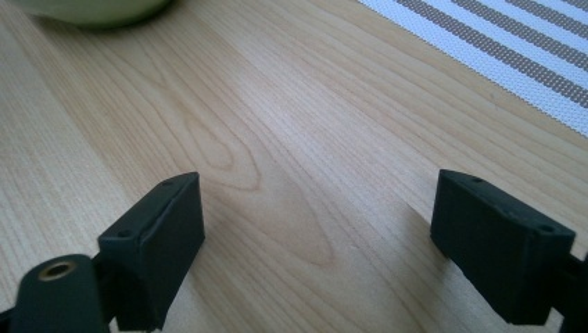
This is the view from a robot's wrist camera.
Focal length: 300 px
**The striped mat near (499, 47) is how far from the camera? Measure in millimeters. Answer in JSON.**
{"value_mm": 146}

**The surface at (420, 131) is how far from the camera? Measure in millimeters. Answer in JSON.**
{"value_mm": 122}

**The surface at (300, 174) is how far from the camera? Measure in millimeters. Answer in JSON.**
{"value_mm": 112}

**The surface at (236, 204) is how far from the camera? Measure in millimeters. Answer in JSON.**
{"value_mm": 106}

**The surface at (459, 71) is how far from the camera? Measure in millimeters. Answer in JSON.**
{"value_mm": 139}

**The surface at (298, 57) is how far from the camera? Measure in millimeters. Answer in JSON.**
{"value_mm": 143}

